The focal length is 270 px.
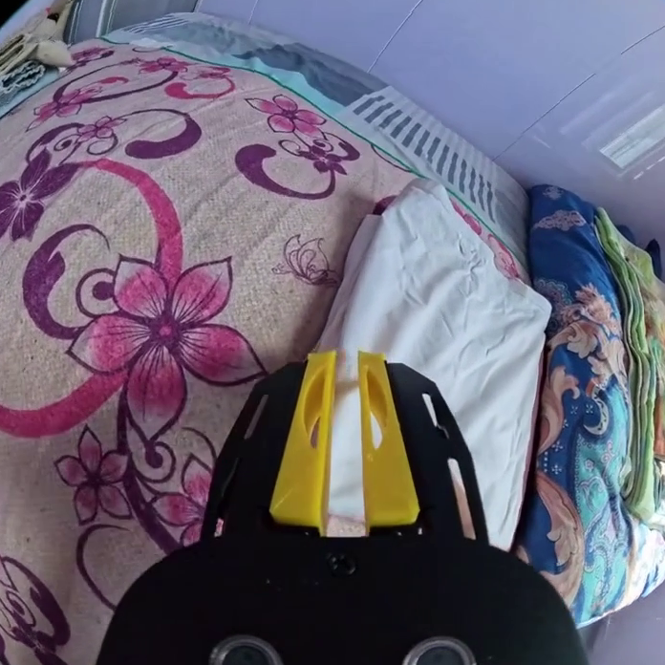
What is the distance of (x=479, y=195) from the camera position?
25.61 inches

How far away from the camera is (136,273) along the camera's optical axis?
0.21 m

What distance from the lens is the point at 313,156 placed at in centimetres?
37.0

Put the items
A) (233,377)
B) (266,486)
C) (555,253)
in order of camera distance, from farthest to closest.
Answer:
(555,253) > (233,377) > (266,486)

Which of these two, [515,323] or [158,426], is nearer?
[158,426]

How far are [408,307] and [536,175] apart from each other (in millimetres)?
1140

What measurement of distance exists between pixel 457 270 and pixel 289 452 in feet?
1.05

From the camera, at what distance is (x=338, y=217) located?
1.082 feet

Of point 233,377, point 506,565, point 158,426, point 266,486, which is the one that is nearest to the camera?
point 506,565

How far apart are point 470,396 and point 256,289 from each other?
0.25 meters

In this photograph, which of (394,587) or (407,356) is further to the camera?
(407,356)

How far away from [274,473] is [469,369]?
10.93 inches

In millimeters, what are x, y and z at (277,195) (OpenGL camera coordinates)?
(-67, 165, -302)

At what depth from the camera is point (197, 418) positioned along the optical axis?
0.18 metres

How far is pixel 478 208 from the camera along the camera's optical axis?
59.4 centimetres

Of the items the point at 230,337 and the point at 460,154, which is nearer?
the point at 230,337

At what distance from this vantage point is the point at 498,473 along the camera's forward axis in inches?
9.66

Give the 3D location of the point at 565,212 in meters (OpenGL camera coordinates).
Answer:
(0.690, 0.386, -0.585)

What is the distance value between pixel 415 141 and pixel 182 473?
0.82m

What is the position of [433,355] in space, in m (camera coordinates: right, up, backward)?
(0.104, -0.023, -0.264)

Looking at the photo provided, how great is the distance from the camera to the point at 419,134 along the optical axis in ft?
2.13

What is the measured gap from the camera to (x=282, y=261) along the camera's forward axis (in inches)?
10.63

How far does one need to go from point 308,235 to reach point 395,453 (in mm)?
270
